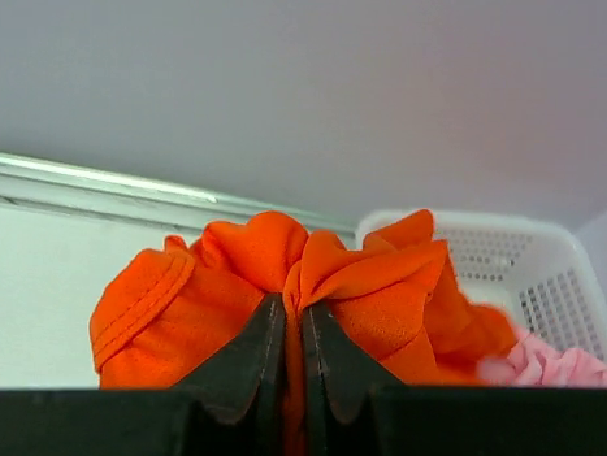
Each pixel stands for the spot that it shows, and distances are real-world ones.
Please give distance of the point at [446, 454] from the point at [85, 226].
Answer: 0.584 m
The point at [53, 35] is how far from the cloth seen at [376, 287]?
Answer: 0.381 m
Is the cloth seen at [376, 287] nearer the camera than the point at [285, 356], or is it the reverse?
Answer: The point at [285, 356]
